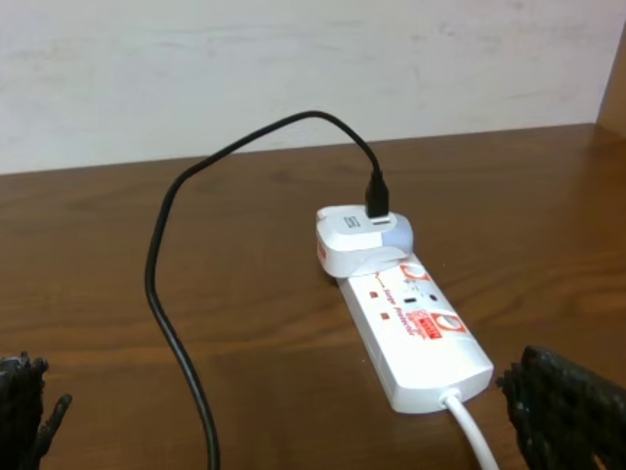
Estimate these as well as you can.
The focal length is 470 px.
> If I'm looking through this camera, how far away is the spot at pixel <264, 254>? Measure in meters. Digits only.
0.422
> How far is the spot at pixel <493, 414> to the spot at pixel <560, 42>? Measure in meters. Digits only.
0.547
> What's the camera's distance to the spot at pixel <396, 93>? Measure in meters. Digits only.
0.627
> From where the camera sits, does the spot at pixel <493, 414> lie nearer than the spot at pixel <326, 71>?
yes
